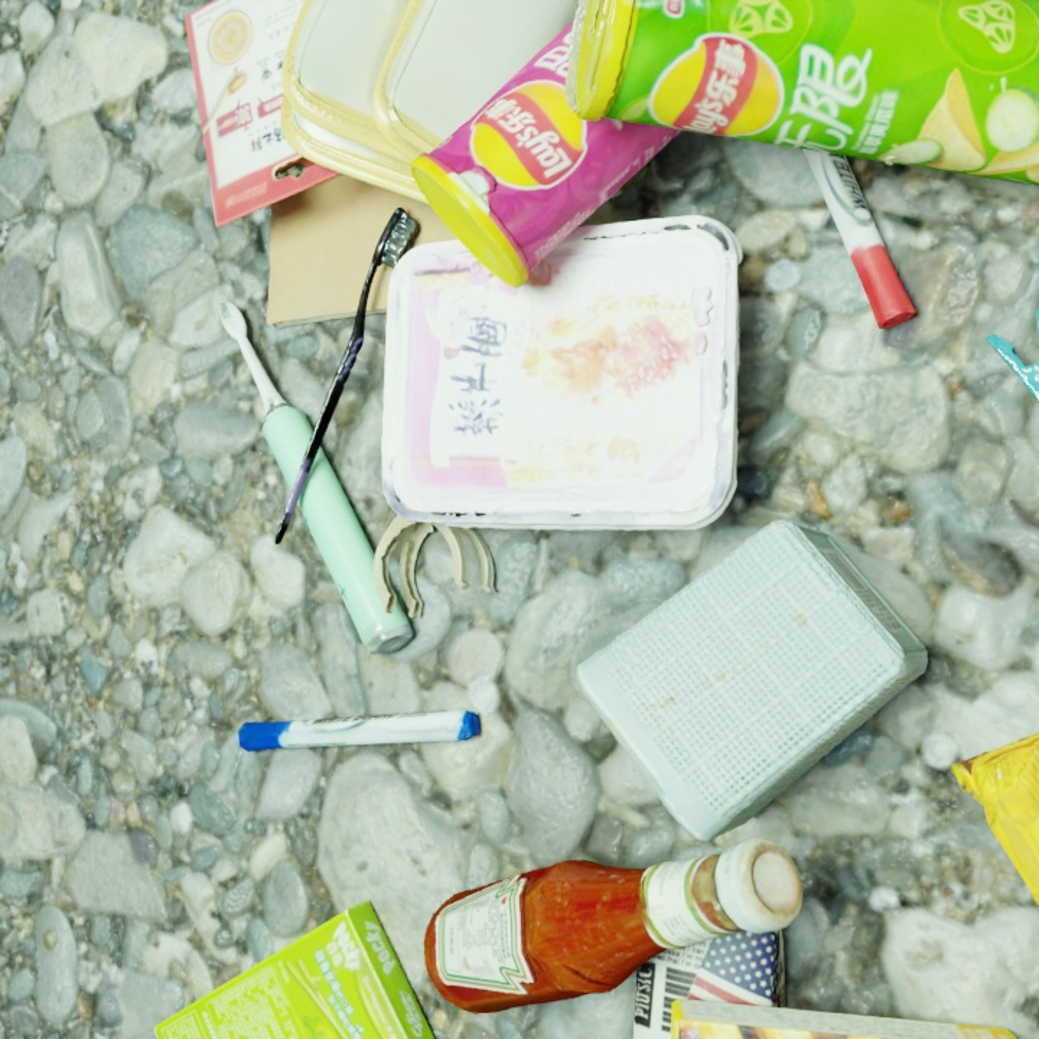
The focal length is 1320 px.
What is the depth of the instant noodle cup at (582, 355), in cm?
62.3
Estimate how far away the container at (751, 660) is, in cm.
56.1
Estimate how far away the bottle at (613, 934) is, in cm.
57.0
